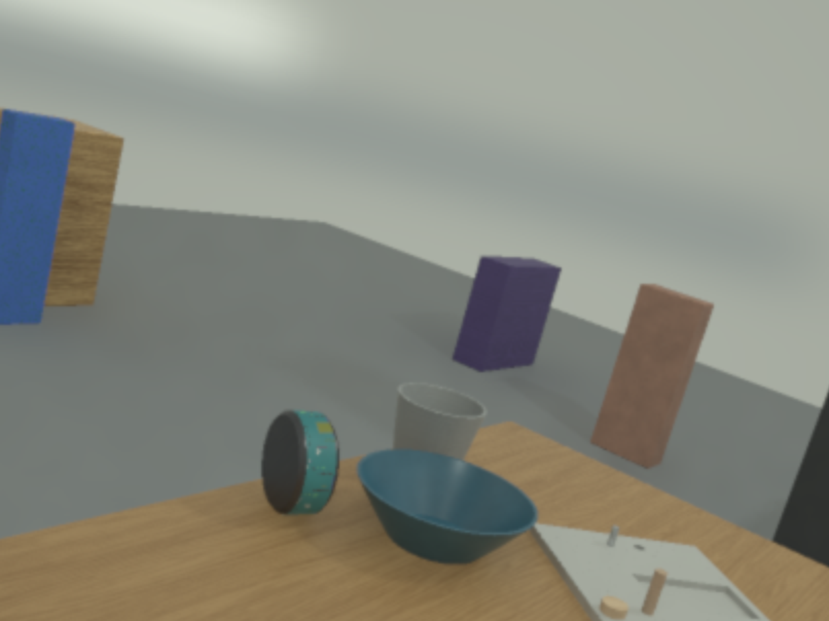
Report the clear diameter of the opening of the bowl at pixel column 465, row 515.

0.151 meters.

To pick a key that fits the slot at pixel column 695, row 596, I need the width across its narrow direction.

0.053 meters.

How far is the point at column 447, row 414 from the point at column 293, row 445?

0.181 meters.

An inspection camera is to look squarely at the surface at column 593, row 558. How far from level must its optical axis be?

90°.

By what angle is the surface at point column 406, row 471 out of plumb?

37°.

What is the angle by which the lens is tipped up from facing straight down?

78°.

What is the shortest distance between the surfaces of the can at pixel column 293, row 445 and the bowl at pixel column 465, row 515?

0.020 meters.

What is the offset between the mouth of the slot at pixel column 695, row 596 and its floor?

0.007 meters.

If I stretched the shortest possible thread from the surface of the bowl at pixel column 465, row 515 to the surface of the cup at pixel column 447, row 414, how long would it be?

0.020 meters.

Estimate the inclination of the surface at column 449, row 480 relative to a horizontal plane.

53°.

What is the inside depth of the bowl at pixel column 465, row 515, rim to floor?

0.045 meters.

